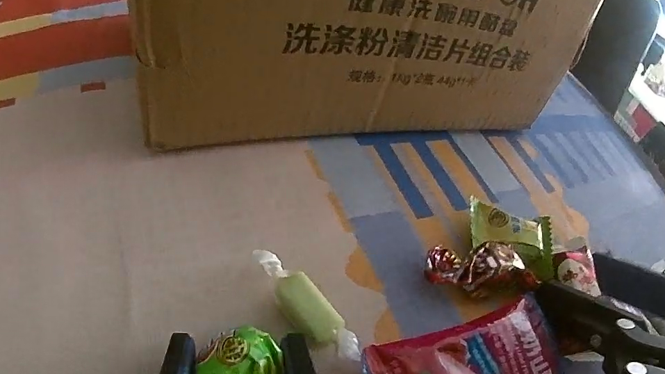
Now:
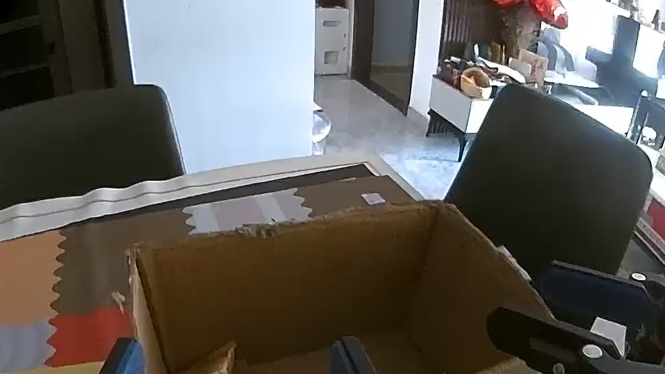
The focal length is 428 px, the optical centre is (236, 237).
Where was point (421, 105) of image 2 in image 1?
out of view
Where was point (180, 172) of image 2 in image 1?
out of view
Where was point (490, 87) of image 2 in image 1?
out of view
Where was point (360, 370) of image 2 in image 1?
on the gripper
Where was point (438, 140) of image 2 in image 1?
hidden
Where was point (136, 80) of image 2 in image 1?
out of view
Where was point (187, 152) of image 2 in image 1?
out of view
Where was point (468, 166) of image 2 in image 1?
out of view
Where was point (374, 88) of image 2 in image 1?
out of view
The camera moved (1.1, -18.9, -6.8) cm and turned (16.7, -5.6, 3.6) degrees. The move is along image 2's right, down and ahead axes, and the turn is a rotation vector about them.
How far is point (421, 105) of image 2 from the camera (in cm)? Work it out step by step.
Match in image 1: out of view, so can't triangulate
Depth by eye ~ 249.6 cm
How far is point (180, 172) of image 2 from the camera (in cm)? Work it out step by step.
Match in image 1: out of view, so can't triangulate
Depth by eye ~ 74.1 cm
